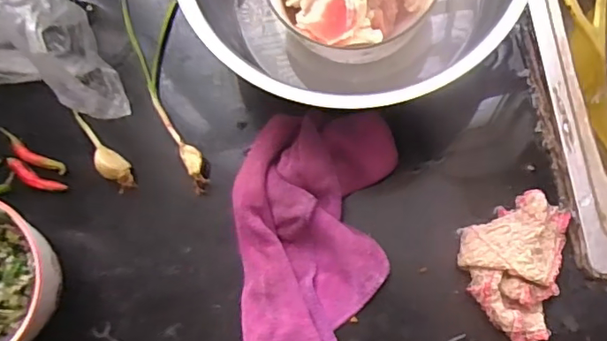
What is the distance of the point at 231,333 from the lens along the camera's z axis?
0.44 meters

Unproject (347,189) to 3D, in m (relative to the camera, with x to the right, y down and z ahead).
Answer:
(0.037, 0.016, 0.436)

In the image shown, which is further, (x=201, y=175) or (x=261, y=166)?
(x=201, y=175)

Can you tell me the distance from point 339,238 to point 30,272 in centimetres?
22.9

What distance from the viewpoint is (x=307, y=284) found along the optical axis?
16.70 inches

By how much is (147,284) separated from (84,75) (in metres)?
0.20

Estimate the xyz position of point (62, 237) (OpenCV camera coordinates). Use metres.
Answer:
(-0.200, 0.058, 0.473)

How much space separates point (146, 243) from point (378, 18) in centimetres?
26.6

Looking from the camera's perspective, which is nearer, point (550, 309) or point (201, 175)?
point (550, 309)

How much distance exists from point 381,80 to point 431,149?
0.243ft

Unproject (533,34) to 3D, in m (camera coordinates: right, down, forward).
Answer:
(0.199, -0.116, 0.459)

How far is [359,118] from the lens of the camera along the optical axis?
16.79 inches

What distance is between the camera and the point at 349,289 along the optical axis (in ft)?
1.39

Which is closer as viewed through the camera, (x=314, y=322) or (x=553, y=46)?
(x=314, y=322)

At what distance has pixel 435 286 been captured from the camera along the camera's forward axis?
16.75 inches

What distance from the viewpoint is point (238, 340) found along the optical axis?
1.418 ft

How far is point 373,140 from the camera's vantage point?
0.43m

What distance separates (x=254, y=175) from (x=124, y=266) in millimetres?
141

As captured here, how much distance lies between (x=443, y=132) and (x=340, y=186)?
106 mm

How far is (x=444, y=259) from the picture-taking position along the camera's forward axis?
0.42m

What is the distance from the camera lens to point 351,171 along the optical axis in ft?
1.42
